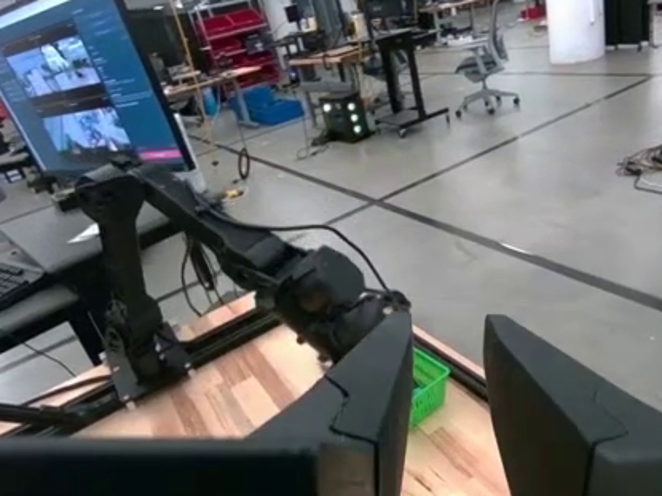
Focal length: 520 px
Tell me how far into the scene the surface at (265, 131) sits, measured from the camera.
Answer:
6.32 m
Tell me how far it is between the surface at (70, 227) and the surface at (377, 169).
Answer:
3.02 m
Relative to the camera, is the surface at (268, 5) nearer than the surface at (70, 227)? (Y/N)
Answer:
N
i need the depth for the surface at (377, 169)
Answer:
4.26 m
